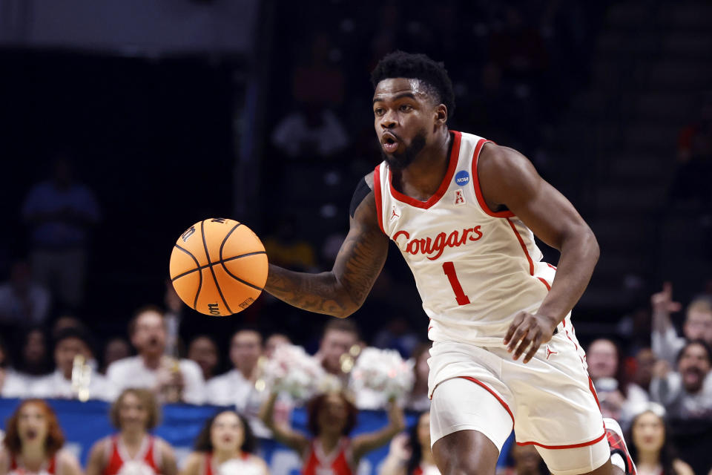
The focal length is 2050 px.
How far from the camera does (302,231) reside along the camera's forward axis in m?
23.7

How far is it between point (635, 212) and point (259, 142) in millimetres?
4647

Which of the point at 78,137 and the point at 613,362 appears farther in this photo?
the point at 78,137

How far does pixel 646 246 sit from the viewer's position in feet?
78.8

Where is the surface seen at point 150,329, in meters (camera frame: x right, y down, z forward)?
(-1.69, 0.76, 16.97)

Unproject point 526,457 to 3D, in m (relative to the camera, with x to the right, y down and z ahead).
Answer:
(1.21, 1.57, 14.64)

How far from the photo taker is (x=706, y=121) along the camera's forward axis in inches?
896

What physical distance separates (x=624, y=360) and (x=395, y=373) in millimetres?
3044

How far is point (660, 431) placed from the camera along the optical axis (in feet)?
48.2

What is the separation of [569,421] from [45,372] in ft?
31.6

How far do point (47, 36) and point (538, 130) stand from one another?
235 inches

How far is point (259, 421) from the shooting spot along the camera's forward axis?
1587 cm

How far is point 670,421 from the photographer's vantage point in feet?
50.2

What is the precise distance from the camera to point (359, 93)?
984 inches

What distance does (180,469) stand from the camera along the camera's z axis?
50.5ft

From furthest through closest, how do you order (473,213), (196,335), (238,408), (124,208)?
(124,208) → (196,335) → (238,408) → (473,213)

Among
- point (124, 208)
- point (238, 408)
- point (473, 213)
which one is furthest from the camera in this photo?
point (124, 208)

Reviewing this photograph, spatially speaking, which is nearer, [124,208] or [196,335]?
[196,335]

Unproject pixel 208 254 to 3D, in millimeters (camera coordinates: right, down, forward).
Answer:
(-656, 74, 9109)

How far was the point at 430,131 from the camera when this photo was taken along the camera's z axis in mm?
8883

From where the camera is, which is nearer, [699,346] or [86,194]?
[699,346]

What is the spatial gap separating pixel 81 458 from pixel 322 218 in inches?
334

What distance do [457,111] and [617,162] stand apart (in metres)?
3.90
